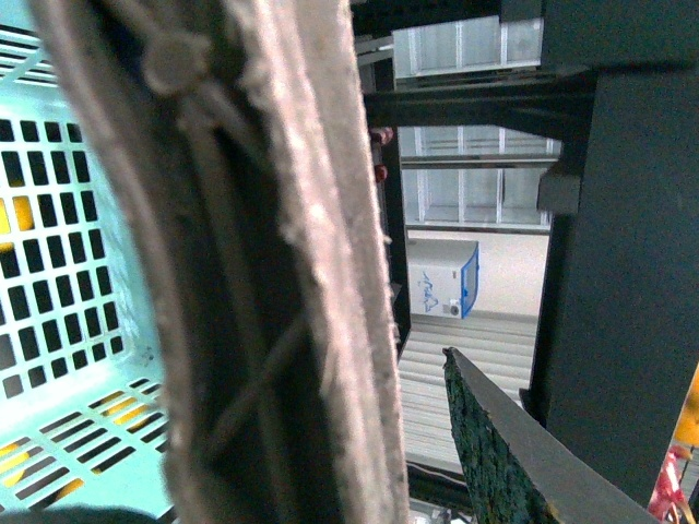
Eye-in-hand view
what's the gap in depth from the spot at [50, 145] to the spot at [115, 368]
In inches, please. 2.4 inches
Please verify whether the lens is less than 20 inches from the slotted basket floor at pixel [66, 284]. Reply YES or NO. YES
What depth would a depth sensor at the camera report for the spot at [102, 393]? In inches, please. 13.1 inches
Would you say the spot at [34, 484] or the spot at [127, 304] is farther from the camera? the spot at [127, 304]
Can you estimate how far the spot at [127, 304] is from the slotted basket floor at pixel [66, 284]? In inches, please. 2.2 inches
How far does the spot at [98, 245] lie from the point of view of this shot? In inches, please. 13.2 inches
How far into the scene is the spot at [83, 229], counting from the camera? In inches, please. 12.7 inches
